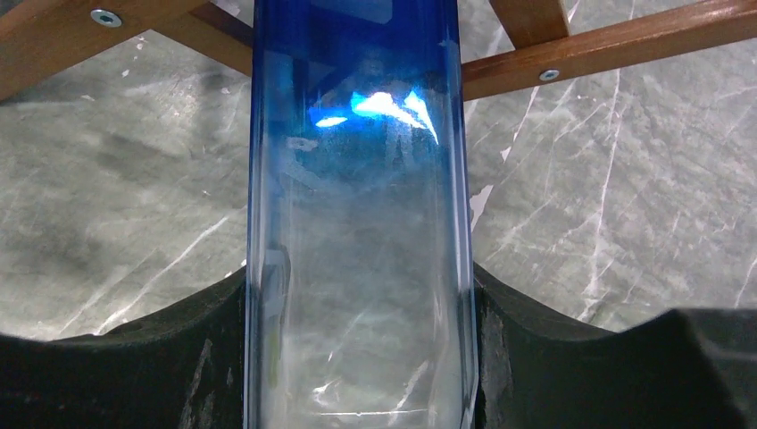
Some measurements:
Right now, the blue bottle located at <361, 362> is 49 millimeters from the gripper tips.
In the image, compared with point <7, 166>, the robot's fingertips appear lower.
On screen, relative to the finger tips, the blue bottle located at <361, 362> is lower.
